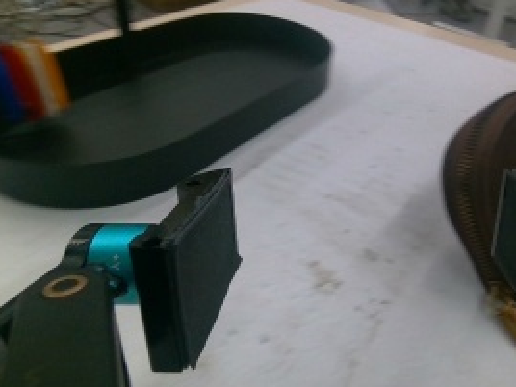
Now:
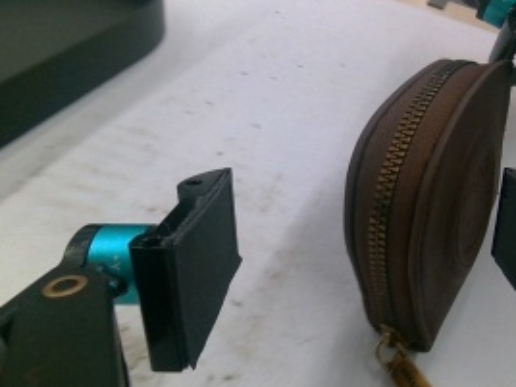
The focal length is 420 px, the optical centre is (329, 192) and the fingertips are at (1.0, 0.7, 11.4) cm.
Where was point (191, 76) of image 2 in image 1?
[349, 113]
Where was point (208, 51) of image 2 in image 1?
[361, 96]
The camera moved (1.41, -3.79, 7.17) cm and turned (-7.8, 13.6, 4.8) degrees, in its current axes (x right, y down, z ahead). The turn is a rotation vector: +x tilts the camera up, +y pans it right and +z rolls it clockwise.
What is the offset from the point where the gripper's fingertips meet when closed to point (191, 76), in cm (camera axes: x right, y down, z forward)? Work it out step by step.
Same point in image 1: (349, 113)
Lens distortion: small
Without the rotation = (349, 113) rotated by (7.8, -13.6, -4.8) degrees = (238, 52)
Disparity in x = 238 - 191 = 47 px
Pixels from centre = 238 - 329 = -91 px
Depth = (focal length * move right - pixels from centre * move ahead) / disparity = (420 * 1.41 - (-91) * 7.17) / 47 = (592.2 - (-652.47)) / 47 = 1244.67 / 47 = 26.5 cm
Right of the camera = (x - centre x) * depth / focal length = (191 - 329) * 26.5 / 420 = -8.7 cm
Down from the camera = (y - centre y) * depth / focal length = (76 - 192) * 26.5 / 420 = -7.3 cm
Offset = (right, down, depth) - fingertips = (-8.7, -7.3, 26.5) - (1.0, 0.7, 11.4) = (-9.7, -8.0, 15.1) cm
Is that point where the fingertips would close? no
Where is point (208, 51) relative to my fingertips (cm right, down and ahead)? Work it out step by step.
Same point in image 1: (361, 96)
Lens distortion: small
Without the rotation = (361, 96) rotated by (7.8, -13.6, -4.8) degrees = (249, 33)
Disparity in x = 249 - 208 = 41 px
Pixels from centre = 249 - 329 = -80 px
Depth = (focal length * move right - pixels from centre * move ahead) / disparity = (420 * 1.41 - (-80) * 7.17) / 41 = (592.2 - (-573.6)) / 41 = 1165.8 / 41 = 28.4 cm
Right of the camera ~ -8.3 cm
Down from the camera ~ -9.7 cm
Offset = (right, down, depth) - fingertips = (-8.3, -9.7, 28.4) - (1.0, 0.7, 11.4) = (-9.3, -10.4, 17.0) cm
Is that point where the fingertips would close? no
